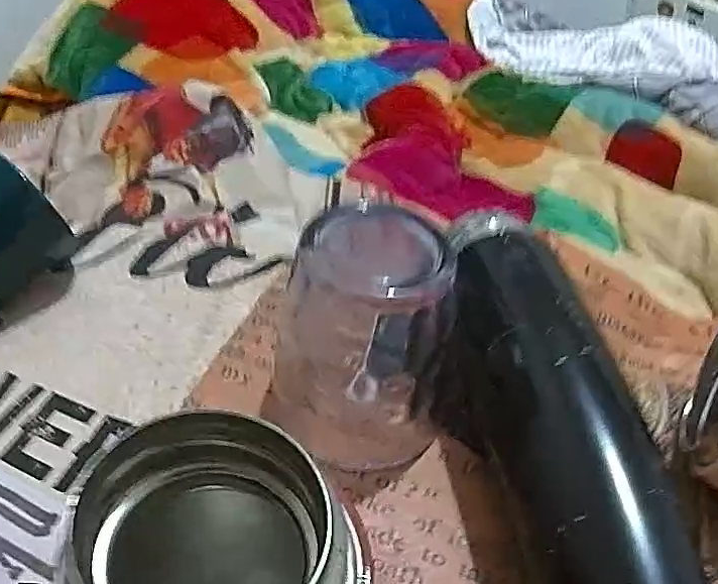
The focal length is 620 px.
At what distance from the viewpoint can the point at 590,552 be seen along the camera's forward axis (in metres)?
0.168

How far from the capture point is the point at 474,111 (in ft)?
2.231

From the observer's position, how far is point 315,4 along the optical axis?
2.678 ft

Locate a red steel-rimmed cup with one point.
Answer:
[214, 558]

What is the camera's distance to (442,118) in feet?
2.012

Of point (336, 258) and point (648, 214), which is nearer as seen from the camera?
point (336, 258)

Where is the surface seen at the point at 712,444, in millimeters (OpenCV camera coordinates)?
(149, 50, 223)

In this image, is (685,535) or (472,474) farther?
(472,474)

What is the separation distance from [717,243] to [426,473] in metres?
0.435

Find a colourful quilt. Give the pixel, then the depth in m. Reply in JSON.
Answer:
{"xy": [330, 48], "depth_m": 0.800}

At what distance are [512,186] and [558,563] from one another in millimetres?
457

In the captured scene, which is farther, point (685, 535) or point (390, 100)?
point (390, 100)

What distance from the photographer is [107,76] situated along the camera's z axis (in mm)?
598

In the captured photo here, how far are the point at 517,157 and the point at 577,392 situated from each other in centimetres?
45.9

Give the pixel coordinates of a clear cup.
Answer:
(363, 342)

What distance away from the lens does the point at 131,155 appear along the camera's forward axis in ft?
1.679

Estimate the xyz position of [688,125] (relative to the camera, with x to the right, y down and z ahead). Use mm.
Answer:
(388, -211, 638)

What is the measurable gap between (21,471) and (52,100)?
62.4 centimetres

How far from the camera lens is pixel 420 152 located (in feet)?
1.812

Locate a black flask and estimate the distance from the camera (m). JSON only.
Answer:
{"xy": [571, 464], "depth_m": 0.189}

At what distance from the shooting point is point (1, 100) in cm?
73.2
